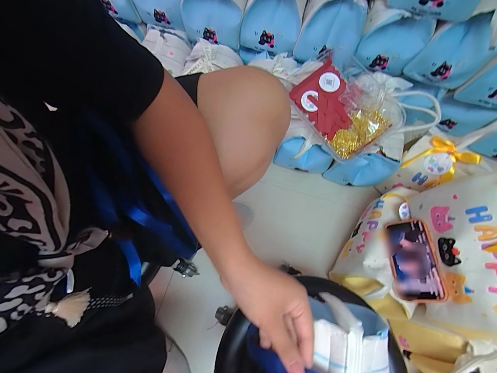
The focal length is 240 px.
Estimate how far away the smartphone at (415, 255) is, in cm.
46.6
